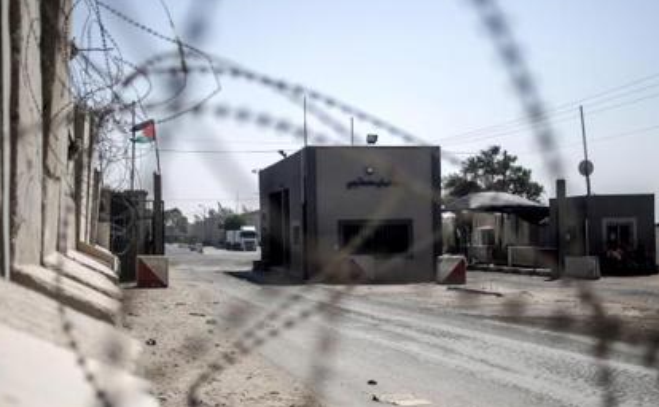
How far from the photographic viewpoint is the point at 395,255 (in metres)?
27.2

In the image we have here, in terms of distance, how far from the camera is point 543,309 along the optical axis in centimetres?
1482

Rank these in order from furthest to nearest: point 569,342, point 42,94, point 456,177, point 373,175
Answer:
point 456,177 → point 373,175 → point 569,342 → point 42,94

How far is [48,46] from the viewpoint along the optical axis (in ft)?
15.5

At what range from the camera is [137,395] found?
2656 millimetres

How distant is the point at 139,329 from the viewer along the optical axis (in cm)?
1072

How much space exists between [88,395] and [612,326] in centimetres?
145

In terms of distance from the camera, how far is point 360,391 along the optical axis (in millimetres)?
7579

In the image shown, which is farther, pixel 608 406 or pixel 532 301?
pixel 532 301

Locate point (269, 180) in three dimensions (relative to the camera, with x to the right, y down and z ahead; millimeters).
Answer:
(-2689, -1042, 36044)

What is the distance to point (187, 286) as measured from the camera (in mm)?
22040

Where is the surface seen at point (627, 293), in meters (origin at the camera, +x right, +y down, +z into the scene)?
(7.36, 2.22, 19.79)

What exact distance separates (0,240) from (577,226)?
2796 cm

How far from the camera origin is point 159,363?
25.6ft

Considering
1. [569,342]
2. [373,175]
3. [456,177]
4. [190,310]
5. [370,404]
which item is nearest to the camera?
[370,404]

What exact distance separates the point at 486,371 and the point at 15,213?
638 centimetres

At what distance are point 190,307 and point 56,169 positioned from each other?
33.0 feet

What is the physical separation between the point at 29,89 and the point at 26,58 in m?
0.19

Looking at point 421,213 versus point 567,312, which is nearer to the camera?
point 567,312

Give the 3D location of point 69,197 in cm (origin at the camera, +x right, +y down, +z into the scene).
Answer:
(-221, -5, 679)

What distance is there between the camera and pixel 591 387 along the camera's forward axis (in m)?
7.69

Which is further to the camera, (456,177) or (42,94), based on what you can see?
(456,177)

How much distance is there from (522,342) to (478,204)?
19020mm
